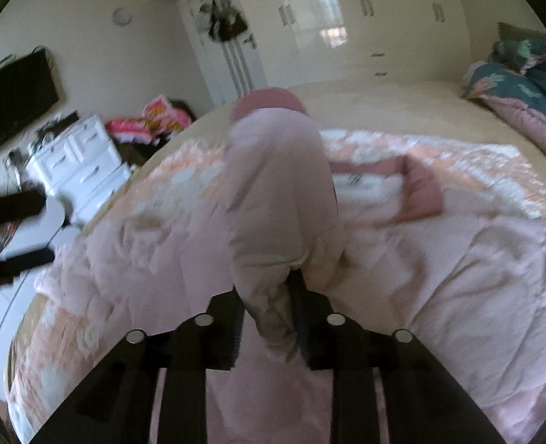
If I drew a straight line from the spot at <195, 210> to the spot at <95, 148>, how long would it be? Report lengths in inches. ~51.3 in
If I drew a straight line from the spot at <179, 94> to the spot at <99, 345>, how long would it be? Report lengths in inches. ~109.7 in
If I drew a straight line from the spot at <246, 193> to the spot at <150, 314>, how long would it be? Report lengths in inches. ~6.9 in
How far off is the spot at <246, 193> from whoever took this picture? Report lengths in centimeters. Around 10.5 cm.
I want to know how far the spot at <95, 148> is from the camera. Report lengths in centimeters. Around 103.8 cm.
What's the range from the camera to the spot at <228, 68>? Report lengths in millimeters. Looks like 2462 mm.
